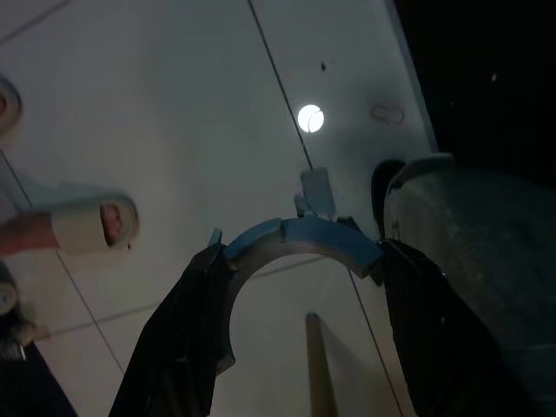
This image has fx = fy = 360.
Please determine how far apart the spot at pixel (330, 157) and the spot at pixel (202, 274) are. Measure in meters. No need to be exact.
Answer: 0.57
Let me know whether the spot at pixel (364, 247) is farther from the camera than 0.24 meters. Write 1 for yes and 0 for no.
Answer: 0
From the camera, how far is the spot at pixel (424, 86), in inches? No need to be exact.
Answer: 23
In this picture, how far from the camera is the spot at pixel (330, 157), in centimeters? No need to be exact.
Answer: 63
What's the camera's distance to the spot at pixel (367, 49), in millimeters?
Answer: 575
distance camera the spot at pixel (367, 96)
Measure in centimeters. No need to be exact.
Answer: 60
